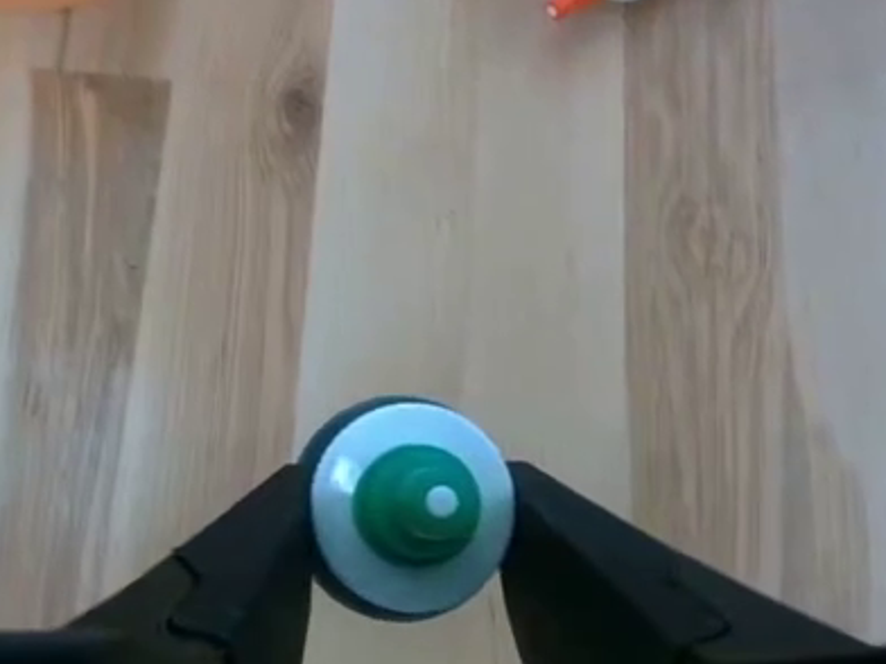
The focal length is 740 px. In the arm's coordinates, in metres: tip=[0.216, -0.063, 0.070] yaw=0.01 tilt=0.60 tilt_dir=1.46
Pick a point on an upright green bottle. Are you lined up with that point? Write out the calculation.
Upright green bottle: pixel (410, 509)
Where the gripper would land if lowered vertically: (411, 501)
Gap right in the image ≈ -0.004 m
Gap up in the image ≈ -0.003 m
Image right, in the arm's axes = (cos(yaw), sin(yaw)) = (cos(0.01), sin(0.01)) = (1.000, 0.010)
Image up, in the arm's axes = (-sin(yaw), cos(yaw)) = (-0.010, 1.000)
Move = gap right × image right + gap up × image up = -0.004 × (1.000, 0.010) + (-0.003) × (-0.010, 1.000) = (-0.004, -0.003) m
New position = tip + move = (0.216, -0.063) + (-0.004, -0.003) = (0.212, -0.066) m
Distance to move = √((-0.004)² + (-0.003)²) = 0.005 m
Lined up (within 0.02 m)? 0.005 < 0.02, so yes
